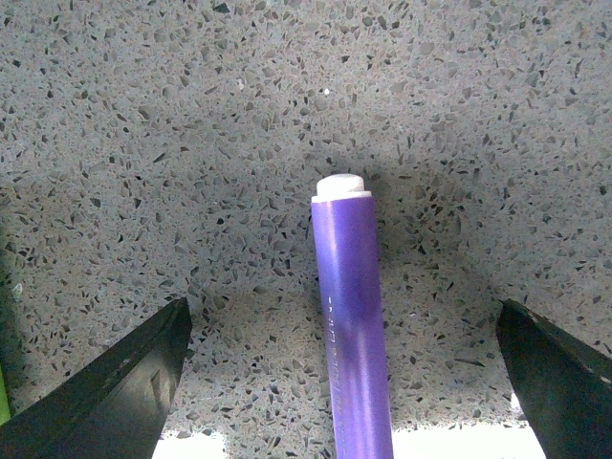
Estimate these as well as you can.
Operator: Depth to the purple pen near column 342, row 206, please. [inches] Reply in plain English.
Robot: Looks like 3.5 inches.
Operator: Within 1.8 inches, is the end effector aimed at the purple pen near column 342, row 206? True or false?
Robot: true
